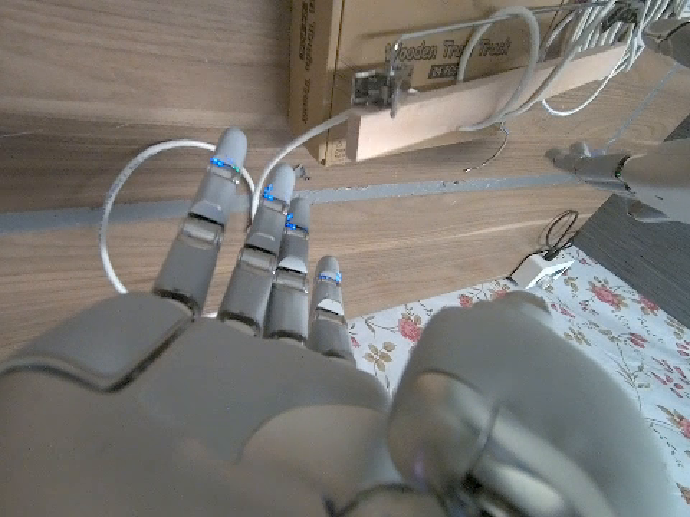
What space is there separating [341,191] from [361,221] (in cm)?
6.9

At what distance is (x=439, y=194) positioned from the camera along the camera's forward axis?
0.49m

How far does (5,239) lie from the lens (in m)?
0.21

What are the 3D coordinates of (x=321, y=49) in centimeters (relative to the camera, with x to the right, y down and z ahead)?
(-1.6, -12.1, 20.2)

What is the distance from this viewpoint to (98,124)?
0.21 metres

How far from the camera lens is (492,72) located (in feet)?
0.92

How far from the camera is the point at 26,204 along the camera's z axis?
0.21 m

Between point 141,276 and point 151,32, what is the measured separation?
21.1 centimetres

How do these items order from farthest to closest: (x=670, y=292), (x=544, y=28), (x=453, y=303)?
1. (x=670, y=292)
2. (x=453, y=303)
3. (x=544, y=28)

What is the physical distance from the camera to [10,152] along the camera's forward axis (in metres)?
0.19

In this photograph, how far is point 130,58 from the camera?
19.5 cm

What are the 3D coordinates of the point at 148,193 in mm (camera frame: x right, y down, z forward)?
(-173, -53, 258)

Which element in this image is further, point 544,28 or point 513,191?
point 513,191

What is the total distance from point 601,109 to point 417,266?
0.34 metres

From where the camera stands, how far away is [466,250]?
0.67 m

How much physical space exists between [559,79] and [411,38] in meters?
0.17

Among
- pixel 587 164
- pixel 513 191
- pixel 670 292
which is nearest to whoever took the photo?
pixel 587 164

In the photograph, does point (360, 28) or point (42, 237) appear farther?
point (42, 237)

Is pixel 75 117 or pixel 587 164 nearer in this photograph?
pixel 75 117

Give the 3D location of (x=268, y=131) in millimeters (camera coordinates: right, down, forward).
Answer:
(-70, -106, 283)

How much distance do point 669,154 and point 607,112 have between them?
1.152ft

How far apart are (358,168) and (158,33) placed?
0.735ft

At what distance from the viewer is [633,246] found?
1.90 metres
